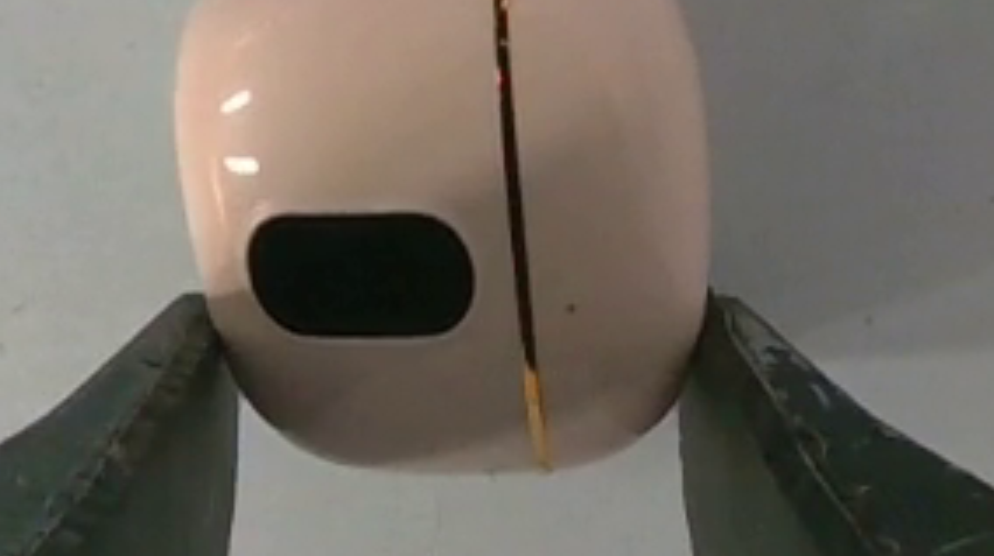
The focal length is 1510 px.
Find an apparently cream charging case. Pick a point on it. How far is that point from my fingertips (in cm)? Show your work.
Where the fingertips would meet: at (461, 326), depth ≈ 14.9 cm
Apparently cream charging case: at (439, 75), depth ≈ 11.8 cm
Forward = object depth − fingertip depth = 11.8 − 14.9 = -3.1 cm
Right of the fingertips ≈ -0.2 cm
Down from the fingertips ≈ -2.3 cm
Straight-line distance = √(forward² + right² + down²) = √((-3.1)² + (-0.2)² + (-2.3)²) = 3.9 cm
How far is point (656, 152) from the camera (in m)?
0.121
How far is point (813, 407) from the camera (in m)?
0.109
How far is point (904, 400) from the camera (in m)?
0.153
